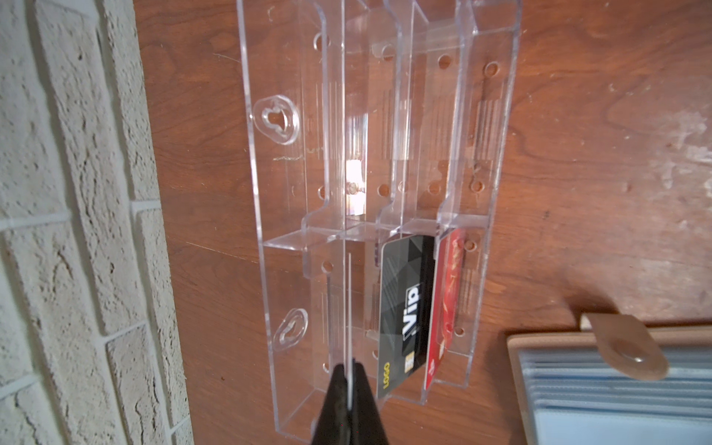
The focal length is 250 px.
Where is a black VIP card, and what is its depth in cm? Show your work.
Location: (406, 255)
Edges: (404, 380), (408, 237)
Size in the image = sqrt((408 - 404)^2 + (380 - 237)^2) = 143 px
Actual size: about 8.0 cm
Distance from the camera = focal length * actual size / size in the image = 250 * 8.0 / 143 = 14.0 cm
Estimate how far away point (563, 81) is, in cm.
13.6
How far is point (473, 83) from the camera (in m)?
0.151
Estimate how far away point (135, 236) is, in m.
0.289
